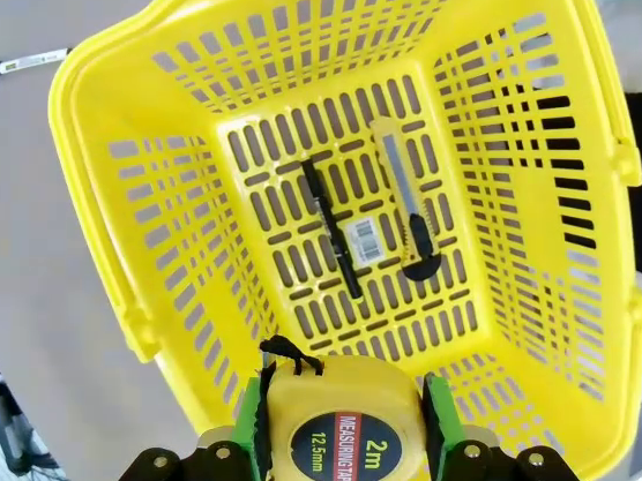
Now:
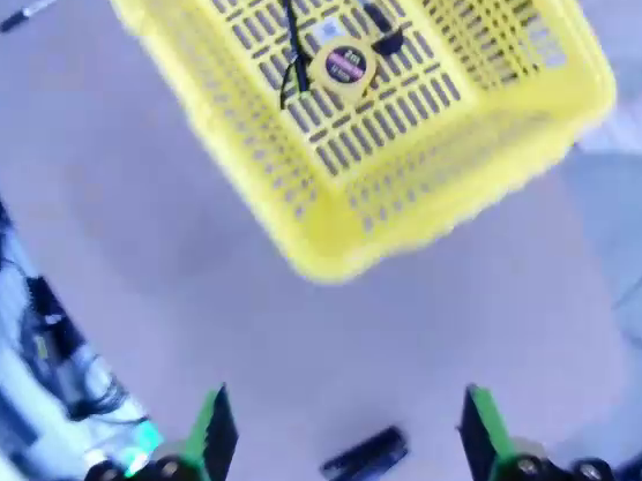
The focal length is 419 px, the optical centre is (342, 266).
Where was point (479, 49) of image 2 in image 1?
[519, 313]
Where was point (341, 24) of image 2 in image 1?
[378, 226]
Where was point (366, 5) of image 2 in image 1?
[412, 216]
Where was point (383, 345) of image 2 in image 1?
out of view
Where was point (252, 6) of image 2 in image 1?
[279, 173]
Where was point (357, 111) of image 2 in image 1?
[368, 328]
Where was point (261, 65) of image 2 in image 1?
[276, 254]
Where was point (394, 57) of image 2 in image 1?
[425, 281]
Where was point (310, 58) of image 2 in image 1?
[333, 260]
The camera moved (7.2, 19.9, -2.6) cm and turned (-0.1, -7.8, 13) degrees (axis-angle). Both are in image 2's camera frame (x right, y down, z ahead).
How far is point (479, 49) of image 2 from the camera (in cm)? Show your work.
Match in image 1: (519, 313)
Lens distortion: too large to triangulate
Depth ≈ 33.2 cm
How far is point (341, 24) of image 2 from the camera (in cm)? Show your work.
Match in image 1: (378, 226)
Lens distortion: too large to triangulate
Depth ≈ 37.6 cm
